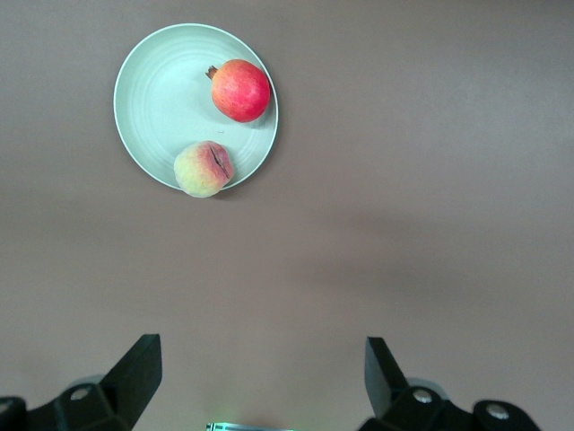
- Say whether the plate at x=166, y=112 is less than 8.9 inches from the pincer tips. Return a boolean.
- false
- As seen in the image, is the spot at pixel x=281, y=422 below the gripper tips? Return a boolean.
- true
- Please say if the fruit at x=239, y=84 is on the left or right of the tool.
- left
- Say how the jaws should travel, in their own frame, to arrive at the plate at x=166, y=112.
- left 6.4 inches; up 6.7 inches; forward 14.0 inches
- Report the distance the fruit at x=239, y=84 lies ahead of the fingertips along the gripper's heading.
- 11.4 inches
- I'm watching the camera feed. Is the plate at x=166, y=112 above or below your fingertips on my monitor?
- above
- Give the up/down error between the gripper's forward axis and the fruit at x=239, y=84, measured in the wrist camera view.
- up 7.5 inches
